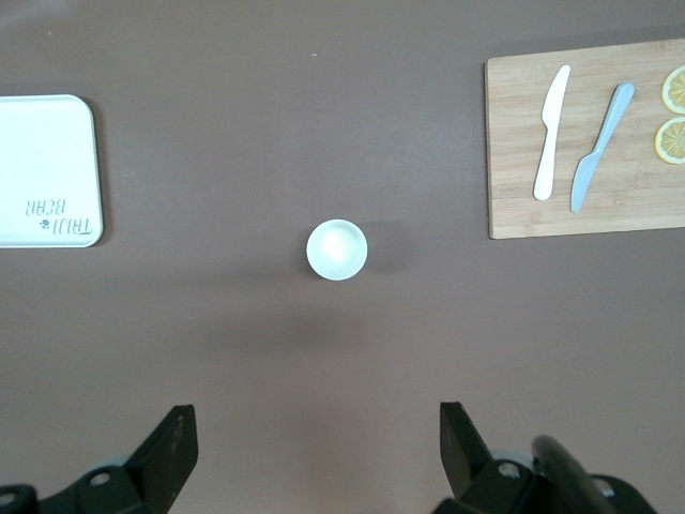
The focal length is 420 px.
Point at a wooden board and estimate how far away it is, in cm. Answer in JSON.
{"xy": [636, 193], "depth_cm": 54.9}
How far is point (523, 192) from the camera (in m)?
0.559
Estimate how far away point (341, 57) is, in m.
0.565
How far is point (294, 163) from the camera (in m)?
0.589
